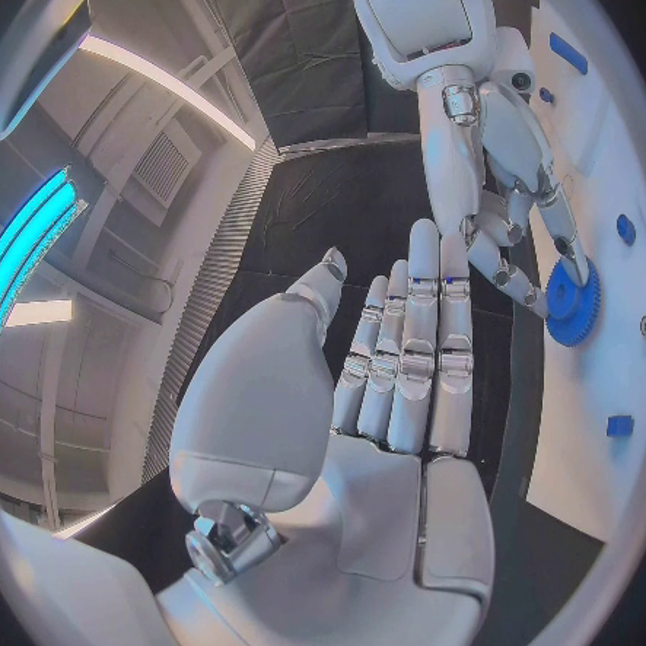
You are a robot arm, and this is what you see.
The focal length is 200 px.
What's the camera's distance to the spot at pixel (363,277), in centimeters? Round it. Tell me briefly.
I'd say 79 cm.
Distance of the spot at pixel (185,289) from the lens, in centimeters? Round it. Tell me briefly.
Roughly 131 cm from the viewpoint.
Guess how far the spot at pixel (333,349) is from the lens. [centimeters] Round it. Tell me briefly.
The depth is 75 cm.
